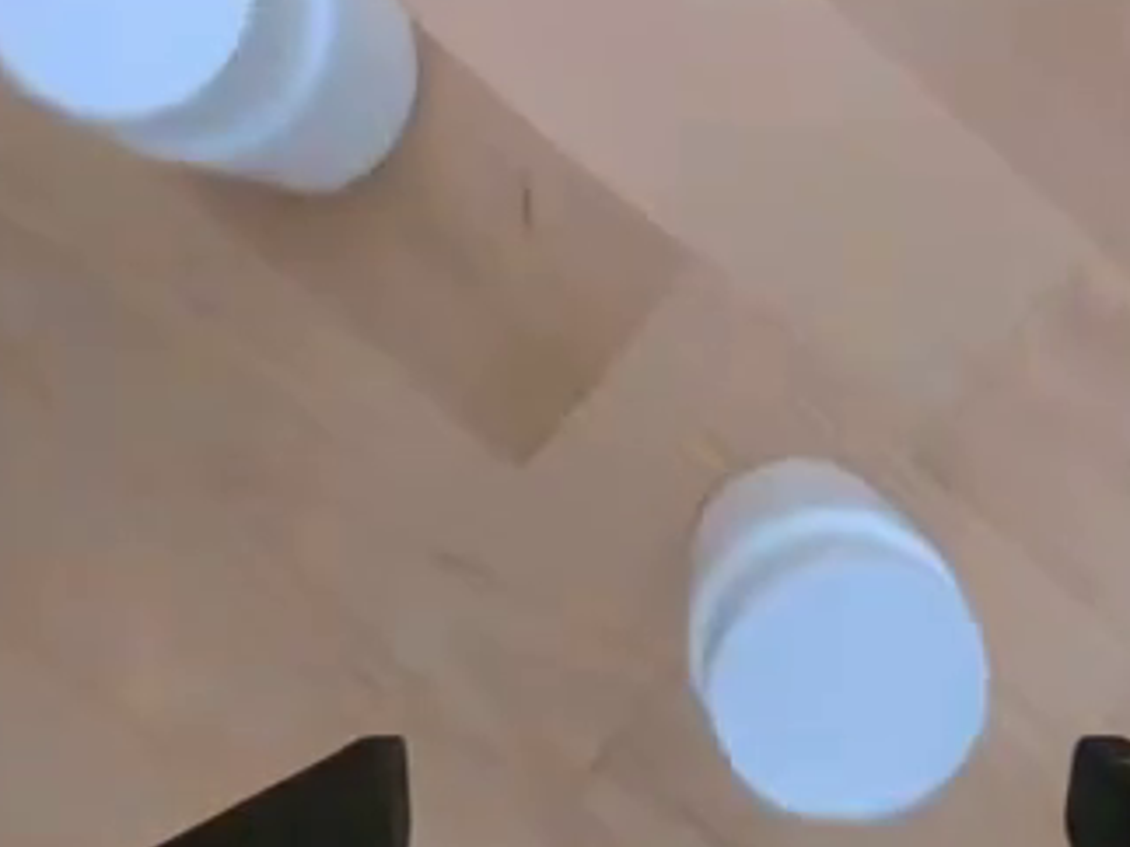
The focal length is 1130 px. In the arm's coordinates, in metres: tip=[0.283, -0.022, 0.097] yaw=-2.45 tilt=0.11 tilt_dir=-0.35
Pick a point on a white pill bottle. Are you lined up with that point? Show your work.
White pill bottle: at (830, 670)
Spot straight below the gripper: (722, 665)
Gap right in the picture ≈ 0.014 m
Gap up in the picture ≈ -0.001 m
Picture right, in the arm's axes = (cos(yaw), sin(yaw)) = (cos(-2.45), sin(-2.45)) = (-0.770, -0.638)
Picture up, in the arm's axes = (-sin(yaw), cos(yaw)) = (0.638, -0.770)
Move = gap right × picture right + gap up × picture up = 0.014 × (-0.770, -0.638) + (-0.001) × (0.638, -0.770) = (-0.011, -0.008) m
New position = tip + move = (0.283, -0.022) + (-0.011, -0.008) = (0.272, -0.030) m
Length of the move = √((-0.011)² + (-0.008)²) = 0.014 m
Lined up (within 0.02 m)? 0.014 < 0.02, so yes
